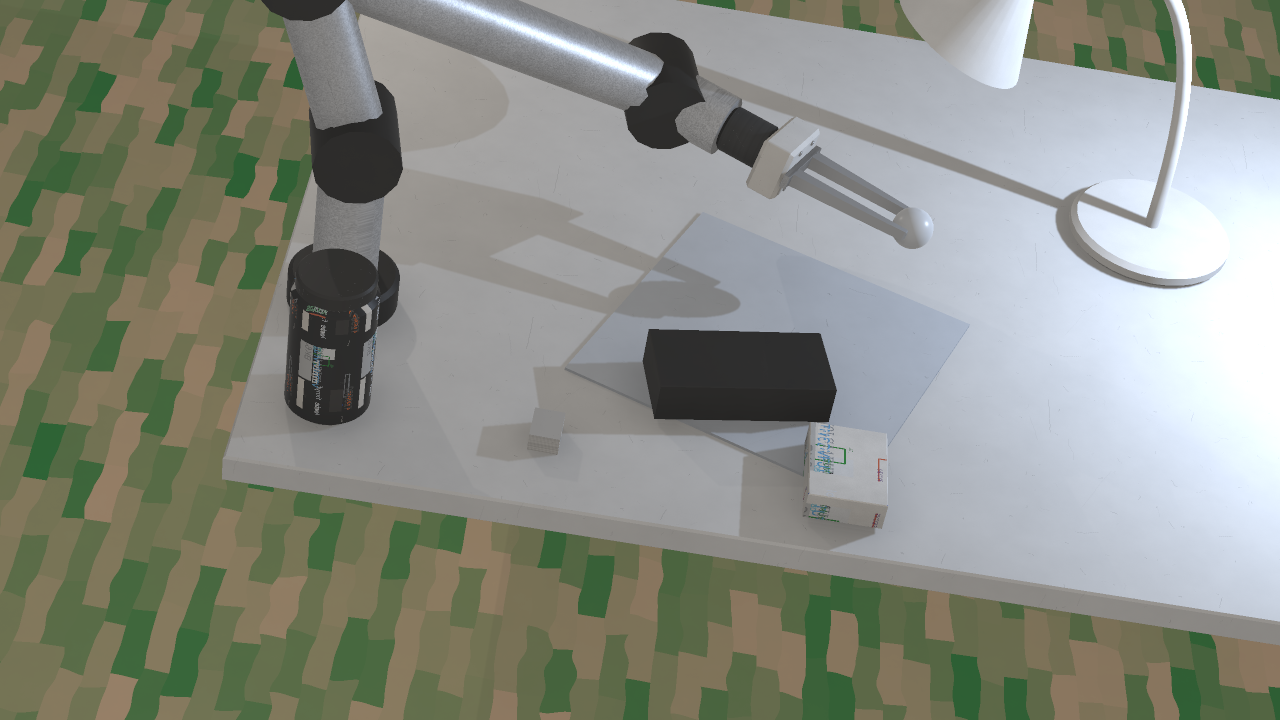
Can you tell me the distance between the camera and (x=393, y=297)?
2116 millimetres

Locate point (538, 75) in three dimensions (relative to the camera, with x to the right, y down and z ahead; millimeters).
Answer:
(-88, -247, 2098)

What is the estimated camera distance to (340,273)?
1.951 m

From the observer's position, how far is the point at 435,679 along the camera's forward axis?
265.0cm

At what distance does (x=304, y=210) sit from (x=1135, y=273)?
2.605ft

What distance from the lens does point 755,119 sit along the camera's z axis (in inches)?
86.29

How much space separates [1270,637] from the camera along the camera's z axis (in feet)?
6.608

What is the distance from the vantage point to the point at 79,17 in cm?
351.4

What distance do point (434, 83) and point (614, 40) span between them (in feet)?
1.071

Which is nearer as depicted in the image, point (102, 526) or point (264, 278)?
point (102, 526)

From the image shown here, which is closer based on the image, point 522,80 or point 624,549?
point 522,80

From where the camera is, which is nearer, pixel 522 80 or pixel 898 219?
pixel 898 219

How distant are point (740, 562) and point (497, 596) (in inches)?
11.79

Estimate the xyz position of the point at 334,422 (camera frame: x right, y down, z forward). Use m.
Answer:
(-0.254, 0.052, 2.009)

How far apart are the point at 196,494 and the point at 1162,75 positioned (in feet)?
5.863

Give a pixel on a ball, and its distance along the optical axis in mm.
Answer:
[914,227], 2158 mm

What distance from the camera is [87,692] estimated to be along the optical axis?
2.566 m

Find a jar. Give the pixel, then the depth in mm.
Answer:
(332, 336), 1948 mm

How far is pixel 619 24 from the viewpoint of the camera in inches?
100.46
